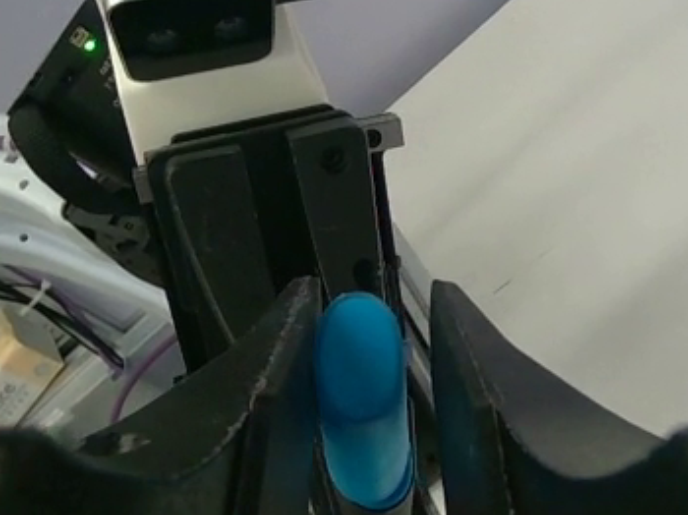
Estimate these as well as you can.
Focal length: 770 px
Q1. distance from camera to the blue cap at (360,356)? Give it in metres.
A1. 0.130 metres

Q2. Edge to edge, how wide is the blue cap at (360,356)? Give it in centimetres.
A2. 1.5 centimetres

